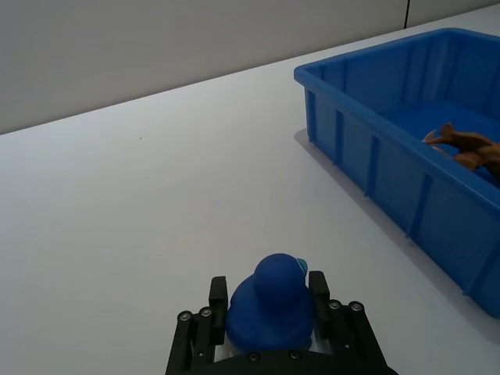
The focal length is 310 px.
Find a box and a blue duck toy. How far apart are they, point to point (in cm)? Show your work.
Box: pixel (367, 58), depth ≈ 28.0 cm
Blue duck toy: pixel (269, 313), depth ≈ 15.2 cm
Difference across the image ≈ 20.3 cm
Depth difference = 28.0 − 15.2 = 12.8 cm
Total distance = √(difference across the image² + depth difference²) = √(20.3² + 12.8²) = 24.0 cm
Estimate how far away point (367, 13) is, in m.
0.52
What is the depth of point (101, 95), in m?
0.44
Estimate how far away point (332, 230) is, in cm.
21.6
